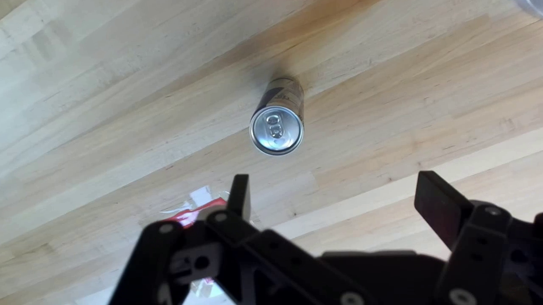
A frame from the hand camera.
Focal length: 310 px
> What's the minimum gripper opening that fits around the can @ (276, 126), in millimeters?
The can @ (276, 126) has a width of 47 millimeters.
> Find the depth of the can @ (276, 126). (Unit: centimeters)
In this image, the depth of the can @ (276, 126) is roughly 29.2 centimeters.
